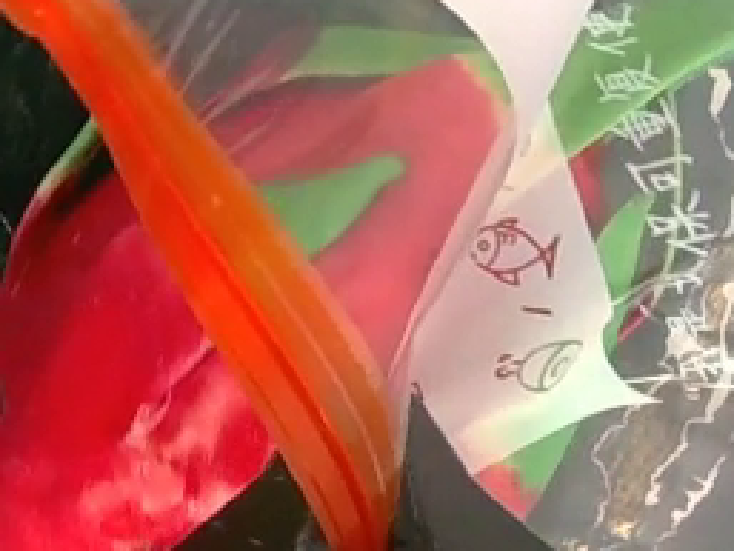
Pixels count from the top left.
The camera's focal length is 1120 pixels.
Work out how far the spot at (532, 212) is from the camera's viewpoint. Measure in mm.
241 millimetres.
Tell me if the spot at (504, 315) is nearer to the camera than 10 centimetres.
No.
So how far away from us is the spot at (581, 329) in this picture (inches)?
9.8 inches.
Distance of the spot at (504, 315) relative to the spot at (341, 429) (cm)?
14.5 centimetres.
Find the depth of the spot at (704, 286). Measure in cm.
25.8 centimetres.
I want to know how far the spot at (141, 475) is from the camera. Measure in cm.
16.3 centimetres.
